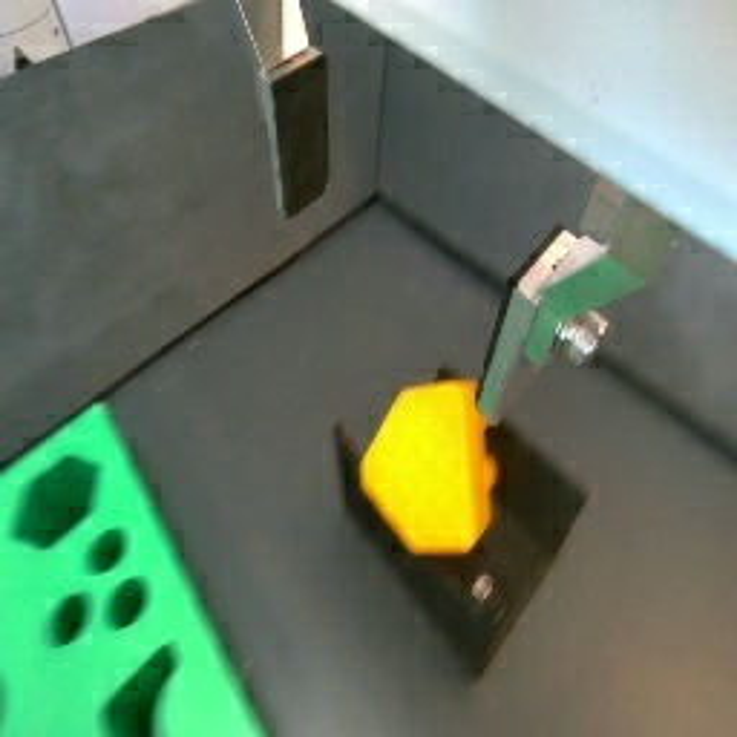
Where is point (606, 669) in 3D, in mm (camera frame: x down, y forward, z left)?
(131, 262, -144)

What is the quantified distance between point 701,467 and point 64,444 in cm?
45.3

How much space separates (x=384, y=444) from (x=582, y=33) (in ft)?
0.637

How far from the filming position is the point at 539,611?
280 millimetres

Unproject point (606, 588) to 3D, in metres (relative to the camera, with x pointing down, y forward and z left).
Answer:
(0.104, 0.285, -0.157)

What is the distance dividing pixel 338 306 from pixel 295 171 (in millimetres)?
282

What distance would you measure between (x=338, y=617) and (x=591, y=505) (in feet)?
0.608

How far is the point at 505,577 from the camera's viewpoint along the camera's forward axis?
0.286m

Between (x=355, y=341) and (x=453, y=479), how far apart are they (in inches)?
8.01

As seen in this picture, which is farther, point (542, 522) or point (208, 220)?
point (208, 220)

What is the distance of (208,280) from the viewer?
43.3cm

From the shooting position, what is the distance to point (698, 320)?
339mm

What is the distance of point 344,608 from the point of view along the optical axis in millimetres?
290

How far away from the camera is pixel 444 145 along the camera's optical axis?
473 millimetres

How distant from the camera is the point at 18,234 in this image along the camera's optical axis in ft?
1.200

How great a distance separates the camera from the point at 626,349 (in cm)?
36.5

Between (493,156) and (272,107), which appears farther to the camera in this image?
(493,156)

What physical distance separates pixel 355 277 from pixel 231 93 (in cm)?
18.4

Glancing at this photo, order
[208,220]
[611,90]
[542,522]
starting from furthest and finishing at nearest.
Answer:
[208,220], [542,522], [611,90]

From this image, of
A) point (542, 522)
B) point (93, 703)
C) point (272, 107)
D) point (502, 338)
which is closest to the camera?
point (502, 338)

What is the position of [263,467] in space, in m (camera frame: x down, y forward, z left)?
(0.056, 0.349, 0.075)

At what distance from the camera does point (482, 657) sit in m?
0.243

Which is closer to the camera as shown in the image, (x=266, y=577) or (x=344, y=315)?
(x=266, y=577)
